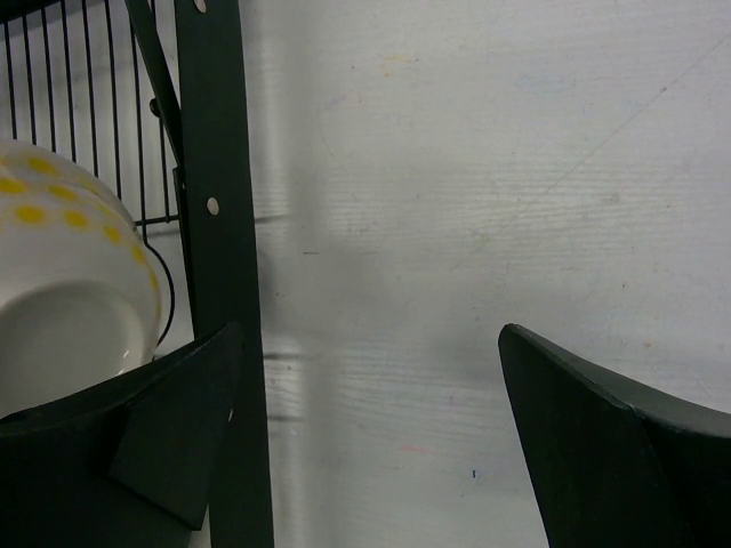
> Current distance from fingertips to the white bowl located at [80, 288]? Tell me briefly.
The separation between the fingertips and the white bowl located at [80, 288] measures 9.2 cm.
